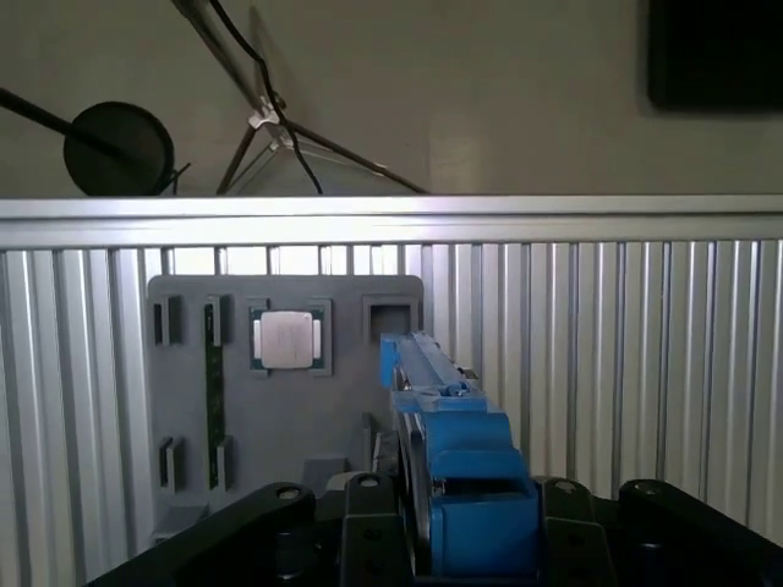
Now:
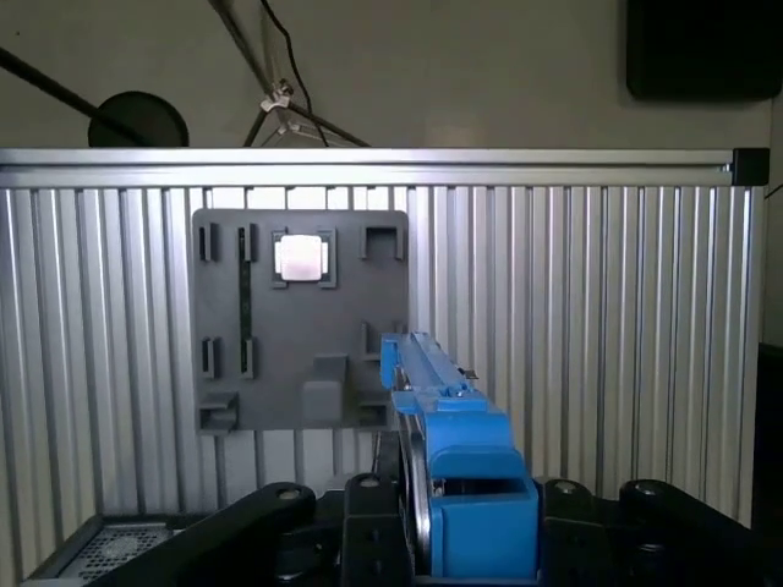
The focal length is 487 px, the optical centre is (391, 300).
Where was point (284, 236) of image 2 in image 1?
[265, 312]
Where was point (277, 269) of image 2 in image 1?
[256, 354]
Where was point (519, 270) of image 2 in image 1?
[560, 346]
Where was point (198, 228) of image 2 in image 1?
[153, 304]
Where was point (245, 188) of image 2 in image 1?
[215, 248]
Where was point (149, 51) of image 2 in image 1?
[130, 59]
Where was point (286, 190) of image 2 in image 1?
[268, 249]
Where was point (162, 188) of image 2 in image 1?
[108, 249]
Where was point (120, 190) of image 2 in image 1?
[55, 251]
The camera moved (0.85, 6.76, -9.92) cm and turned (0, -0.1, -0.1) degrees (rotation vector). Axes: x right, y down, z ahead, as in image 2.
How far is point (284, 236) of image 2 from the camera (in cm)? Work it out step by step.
Same point in image 1: (265, 312)
Lens distortion: small
Corrected for the turn = (265, 312) rotated by (0, 0.1, 0.1) degrees = (266, 312)
Parallax in y = 312 - 236 = 76 px
Pixels from centre = 312 - 300 = 12 px
Depth = (focal length * move down - pixels from centre * move ahead) / parallax = (487 * 6.76 - 12 * (-9.92)) / 76 = (3292.12 - (-119.04)) / 76 = 3411.16 / 76 = 44.9 cm
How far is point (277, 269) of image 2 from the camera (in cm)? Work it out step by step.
Same point in image 1: (256, 354)
Lens distortion: small
Corrected for the turn = (256, 354) rotated by (0, 0.1, 0.1) degrees = (257, 354)
Parallax in y = 354 - 269 = 85 px
Pixels from centre = 354 - 300 = 54 px
Depth = (focal length * move down - pixels from centre * move ahead) / parallax = (487 * 6.76 - 54 * (-9.92)) / 85 = (3292.12 - (-535.68)) / 85 = 3827.8 / 85 = 45.0 cm
